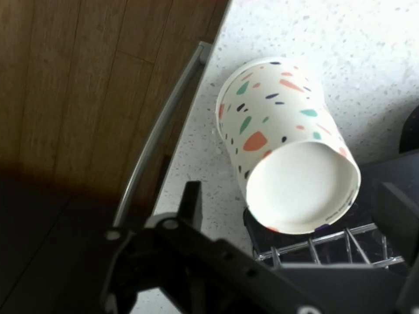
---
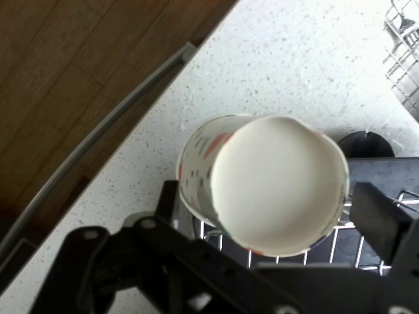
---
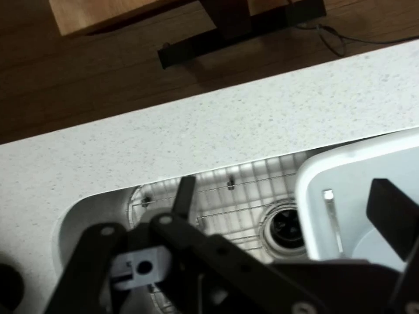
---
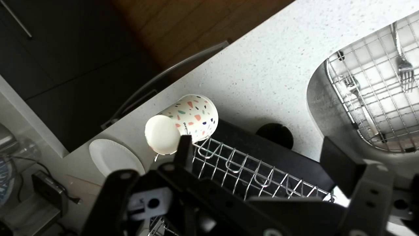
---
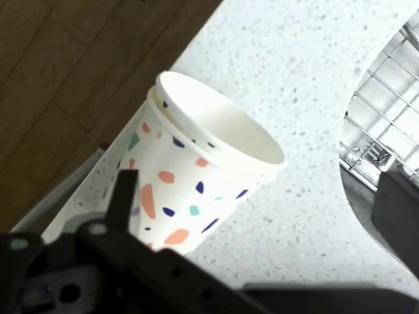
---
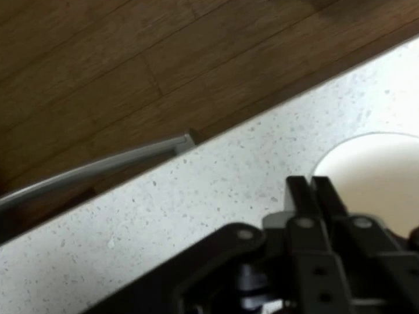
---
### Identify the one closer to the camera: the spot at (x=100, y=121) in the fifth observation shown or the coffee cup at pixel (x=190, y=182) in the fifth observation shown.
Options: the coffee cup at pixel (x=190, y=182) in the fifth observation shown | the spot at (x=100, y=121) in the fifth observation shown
the coffee cup at pixel (x=190, y=182) in the fifth observation shown

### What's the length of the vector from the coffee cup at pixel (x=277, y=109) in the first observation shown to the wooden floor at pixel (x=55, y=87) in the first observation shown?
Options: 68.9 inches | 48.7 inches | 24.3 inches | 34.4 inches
48.7 inches

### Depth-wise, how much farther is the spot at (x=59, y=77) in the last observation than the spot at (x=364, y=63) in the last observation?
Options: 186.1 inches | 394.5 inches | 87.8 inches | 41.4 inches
41.4 inches

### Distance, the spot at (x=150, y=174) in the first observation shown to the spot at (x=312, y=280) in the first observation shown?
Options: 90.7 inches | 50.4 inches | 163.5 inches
50.4 inches

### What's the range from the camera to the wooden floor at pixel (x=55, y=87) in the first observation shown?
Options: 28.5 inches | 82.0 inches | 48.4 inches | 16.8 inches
48.4 inches

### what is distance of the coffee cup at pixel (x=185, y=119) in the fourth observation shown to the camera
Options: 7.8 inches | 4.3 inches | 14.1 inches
14.1 inches

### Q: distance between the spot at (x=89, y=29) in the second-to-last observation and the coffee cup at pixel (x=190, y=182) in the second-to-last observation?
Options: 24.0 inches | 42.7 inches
42.7 inches

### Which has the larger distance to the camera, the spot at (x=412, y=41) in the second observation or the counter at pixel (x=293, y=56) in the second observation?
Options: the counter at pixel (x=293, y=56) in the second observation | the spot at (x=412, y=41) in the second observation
the spot at (x=412, y=41) in the second observation

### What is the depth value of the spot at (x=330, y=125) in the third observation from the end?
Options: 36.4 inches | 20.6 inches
20.6 inches

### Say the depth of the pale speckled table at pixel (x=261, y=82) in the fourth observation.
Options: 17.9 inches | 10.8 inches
17.9 inches

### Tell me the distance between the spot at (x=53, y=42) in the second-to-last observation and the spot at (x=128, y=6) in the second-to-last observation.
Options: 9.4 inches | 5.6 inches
9.4 inches

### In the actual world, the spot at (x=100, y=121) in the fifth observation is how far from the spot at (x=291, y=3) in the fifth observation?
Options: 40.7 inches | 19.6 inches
40.7 inches

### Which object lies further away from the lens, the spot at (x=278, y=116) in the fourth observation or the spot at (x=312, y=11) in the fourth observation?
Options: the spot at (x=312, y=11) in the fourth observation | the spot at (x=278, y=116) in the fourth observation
the spot at (x=278, y=116) in the fourth observation

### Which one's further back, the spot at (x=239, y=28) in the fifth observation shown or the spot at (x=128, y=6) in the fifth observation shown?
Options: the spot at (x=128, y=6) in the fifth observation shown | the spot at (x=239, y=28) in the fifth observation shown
the spot at (x=128, y=6) in the fifth observation shown

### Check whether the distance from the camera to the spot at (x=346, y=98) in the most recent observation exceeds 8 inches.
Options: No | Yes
Yes

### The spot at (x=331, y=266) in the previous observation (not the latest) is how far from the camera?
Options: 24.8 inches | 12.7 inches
12.7 inches

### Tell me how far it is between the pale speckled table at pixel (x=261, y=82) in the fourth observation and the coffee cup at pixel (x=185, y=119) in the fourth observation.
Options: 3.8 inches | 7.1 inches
7.1 inches

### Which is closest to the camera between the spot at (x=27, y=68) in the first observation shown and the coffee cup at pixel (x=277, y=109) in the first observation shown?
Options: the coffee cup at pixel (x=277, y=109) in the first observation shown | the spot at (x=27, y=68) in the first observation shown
the coffee cup at pixel (x=277, y=109) in the first observation shown

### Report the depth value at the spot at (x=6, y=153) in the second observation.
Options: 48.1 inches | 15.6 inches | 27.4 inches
48.1 inches

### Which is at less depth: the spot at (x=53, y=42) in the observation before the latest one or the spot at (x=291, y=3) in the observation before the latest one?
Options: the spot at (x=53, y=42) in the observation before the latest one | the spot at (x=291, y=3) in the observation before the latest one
the spot at (x=291, y=3) in the observation before the latest one

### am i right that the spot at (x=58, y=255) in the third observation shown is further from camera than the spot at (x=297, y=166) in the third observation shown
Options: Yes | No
No

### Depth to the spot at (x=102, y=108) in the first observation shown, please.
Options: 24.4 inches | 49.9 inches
49.9 inches

